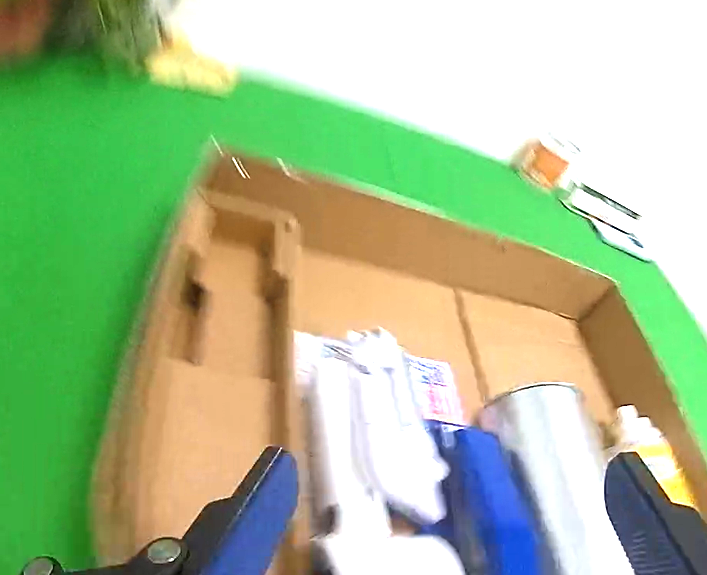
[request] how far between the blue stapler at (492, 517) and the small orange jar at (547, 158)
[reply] 785 mm
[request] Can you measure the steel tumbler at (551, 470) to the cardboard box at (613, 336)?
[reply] 284 mm
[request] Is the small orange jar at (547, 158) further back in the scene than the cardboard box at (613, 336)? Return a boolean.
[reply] true
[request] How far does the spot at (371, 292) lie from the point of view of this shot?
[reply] 437 mm
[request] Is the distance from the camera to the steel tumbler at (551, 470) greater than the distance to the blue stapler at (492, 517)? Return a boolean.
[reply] true
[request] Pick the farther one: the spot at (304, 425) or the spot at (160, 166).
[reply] the spot at (160, 166)
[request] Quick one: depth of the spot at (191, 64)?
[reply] 699 mm
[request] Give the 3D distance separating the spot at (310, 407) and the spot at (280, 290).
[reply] 94 mm
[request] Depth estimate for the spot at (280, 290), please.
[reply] 321 mm
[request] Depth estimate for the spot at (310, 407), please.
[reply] 256 mm
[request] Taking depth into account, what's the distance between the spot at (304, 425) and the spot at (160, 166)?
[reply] 362 mm
